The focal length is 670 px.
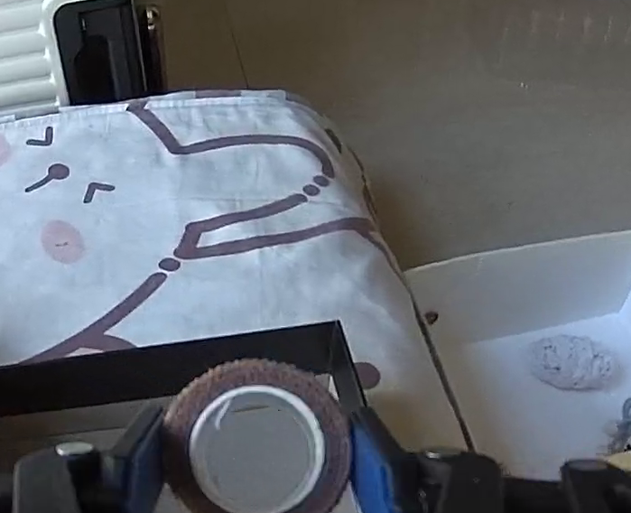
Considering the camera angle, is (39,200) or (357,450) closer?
(357,450)

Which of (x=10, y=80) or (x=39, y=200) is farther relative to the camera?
(x=10, y=80)

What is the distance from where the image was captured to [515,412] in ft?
1.820

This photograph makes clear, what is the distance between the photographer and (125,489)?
0.098 meters

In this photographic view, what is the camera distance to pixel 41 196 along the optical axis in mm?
486

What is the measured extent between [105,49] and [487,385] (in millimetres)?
443

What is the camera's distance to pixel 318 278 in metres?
0.439

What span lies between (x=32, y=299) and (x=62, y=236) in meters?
0.060

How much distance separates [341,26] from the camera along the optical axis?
104.6 centimetres

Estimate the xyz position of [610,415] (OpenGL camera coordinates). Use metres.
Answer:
(0.264, -0.140, -0.548)

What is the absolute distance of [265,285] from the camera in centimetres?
43.2

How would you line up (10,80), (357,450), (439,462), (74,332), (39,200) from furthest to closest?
(10,80), (39,200), (74,332), (357,450), (439,462)

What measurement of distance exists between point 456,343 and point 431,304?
62mm

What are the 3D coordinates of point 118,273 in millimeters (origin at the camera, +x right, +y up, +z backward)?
(-131, -11, -437)

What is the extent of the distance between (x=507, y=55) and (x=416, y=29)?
0.510 ft

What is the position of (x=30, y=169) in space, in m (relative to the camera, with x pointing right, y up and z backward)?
(-0.229, 0.071, -0.506)

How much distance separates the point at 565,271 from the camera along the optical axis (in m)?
0.574

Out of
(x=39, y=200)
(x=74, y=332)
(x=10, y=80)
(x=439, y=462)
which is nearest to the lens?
(x=439, y=462)

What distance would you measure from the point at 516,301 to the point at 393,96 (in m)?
0.423

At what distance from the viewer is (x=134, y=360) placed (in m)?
0.318

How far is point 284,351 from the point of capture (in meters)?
0.341

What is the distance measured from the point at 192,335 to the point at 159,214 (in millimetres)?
113

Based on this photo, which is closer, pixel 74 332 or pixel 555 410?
pixel 74 332
